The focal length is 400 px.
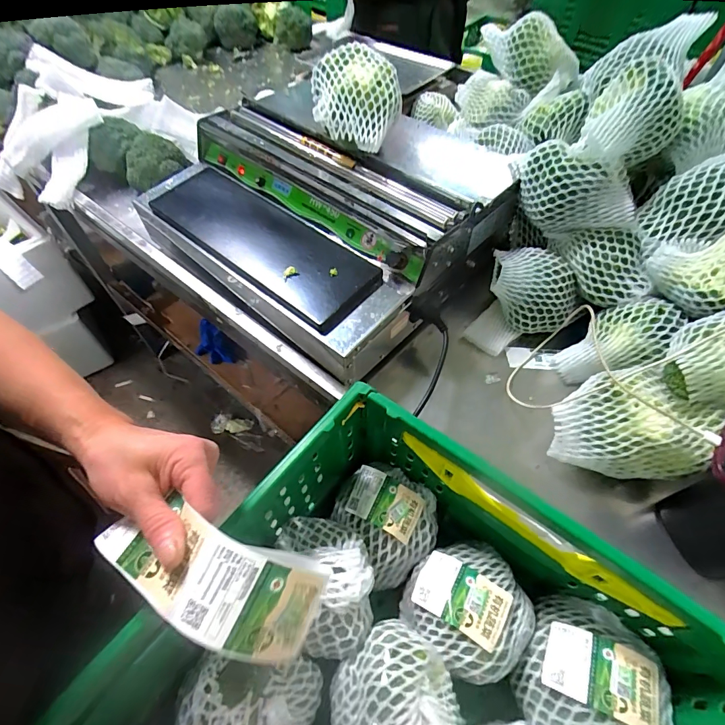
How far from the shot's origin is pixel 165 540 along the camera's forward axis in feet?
0.810

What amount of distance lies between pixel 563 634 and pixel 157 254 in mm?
748

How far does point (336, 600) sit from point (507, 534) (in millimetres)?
185

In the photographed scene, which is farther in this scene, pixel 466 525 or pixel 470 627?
pixel 466 525

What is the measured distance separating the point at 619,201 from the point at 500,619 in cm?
53.0

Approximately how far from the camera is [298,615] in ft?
0.845

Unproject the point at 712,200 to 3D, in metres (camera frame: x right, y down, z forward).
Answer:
(0.434, -0.201, 0.492)

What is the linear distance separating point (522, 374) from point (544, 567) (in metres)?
0.286

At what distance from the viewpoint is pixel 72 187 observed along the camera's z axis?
73.4 cm

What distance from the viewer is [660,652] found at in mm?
364

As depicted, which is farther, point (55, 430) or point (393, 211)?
point (393, 211)

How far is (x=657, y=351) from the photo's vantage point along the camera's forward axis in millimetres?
507

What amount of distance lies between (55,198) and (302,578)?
0.821m

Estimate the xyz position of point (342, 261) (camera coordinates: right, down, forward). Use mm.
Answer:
(-28, -140, 549)

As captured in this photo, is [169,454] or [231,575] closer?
[231,575]

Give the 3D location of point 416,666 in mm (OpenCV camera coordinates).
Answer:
(47, 264, 345)

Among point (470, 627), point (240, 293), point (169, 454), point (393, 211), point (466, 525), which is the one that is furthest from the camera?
point (240, 293)

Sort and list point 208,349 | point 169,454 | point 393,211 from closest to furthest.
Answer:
point 169,454, point 393,211, point 208,349

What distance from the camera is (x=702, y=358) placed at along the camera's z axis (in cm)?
43.5

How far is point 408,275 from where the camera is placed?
21.40 inches

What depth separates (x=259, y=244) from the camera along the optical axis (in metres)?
0.566

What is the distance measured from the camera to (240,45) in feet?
3.657

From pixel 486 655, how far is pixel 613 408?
291 millimetres
